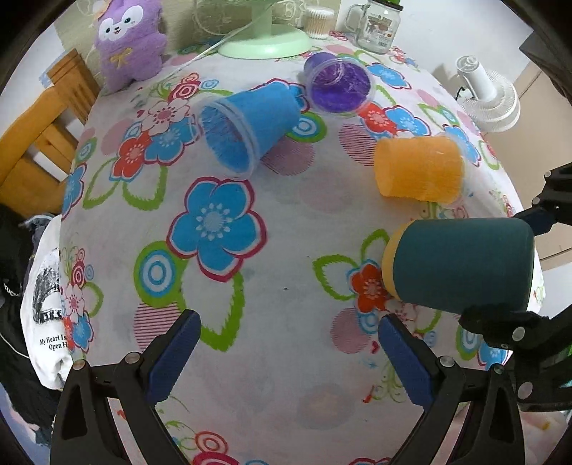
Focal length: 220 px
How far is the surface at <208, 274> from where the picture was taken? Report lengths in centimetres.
16.8
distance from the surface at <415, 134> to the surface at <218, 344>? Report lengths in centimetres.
32.7
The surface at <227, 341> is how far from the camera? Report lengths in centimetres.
15.6
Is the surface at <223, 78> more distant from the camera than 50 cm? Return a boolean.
False
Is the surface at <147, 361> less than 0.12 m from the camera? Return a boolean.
True
